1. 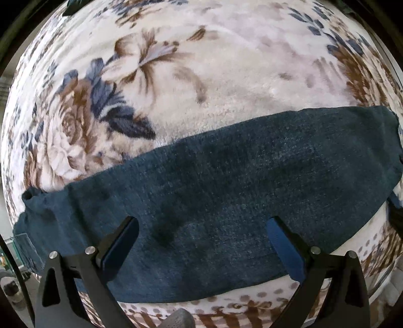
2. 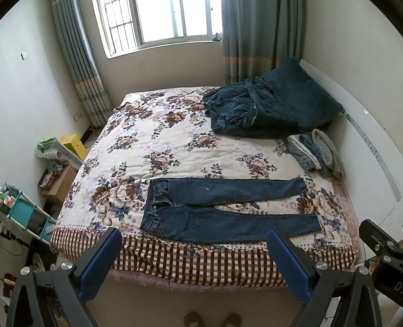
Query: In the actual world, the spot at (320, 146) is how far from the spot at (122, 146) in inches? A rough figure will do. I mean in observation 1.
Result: 7 inches
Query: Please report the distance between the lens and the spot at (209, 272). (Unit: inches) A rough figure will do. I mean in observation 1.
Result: 5 inches
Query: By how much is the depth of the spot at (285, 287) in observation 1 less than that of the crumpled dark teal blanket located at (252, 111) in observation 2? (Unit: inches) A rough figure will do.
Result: 39 inches
